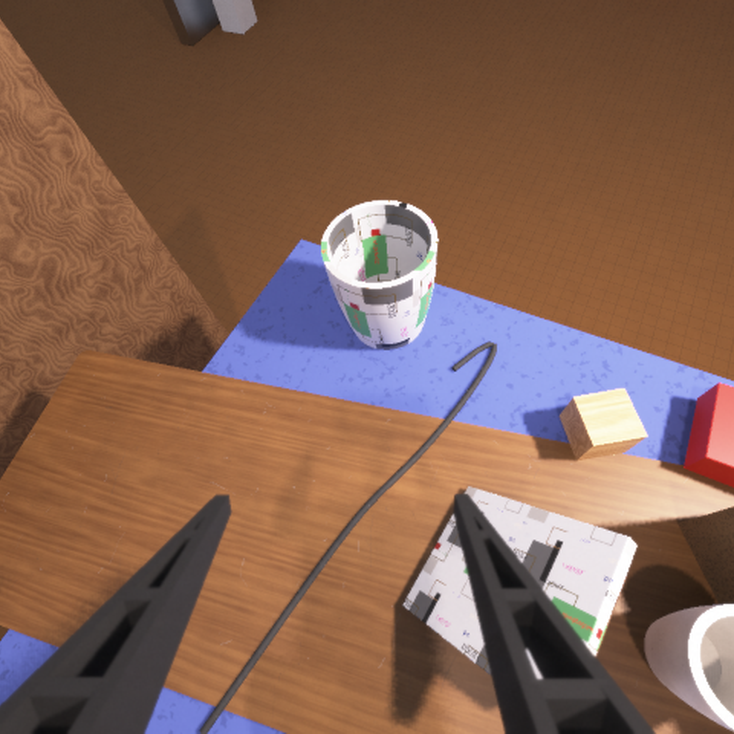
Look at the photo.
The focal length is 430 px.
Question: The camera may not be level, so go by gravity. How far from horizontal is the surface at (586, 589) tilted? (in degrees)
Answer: 44°

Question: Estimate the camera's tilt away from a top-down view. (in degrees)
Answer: 29°

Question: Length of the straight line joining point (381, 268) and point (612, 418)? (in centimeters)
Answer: 22 cm

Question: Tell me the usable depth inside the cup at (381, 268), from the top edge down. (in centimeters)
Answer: 9 cm

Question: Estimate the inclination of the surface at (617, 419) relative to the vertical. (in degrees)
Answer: 90°

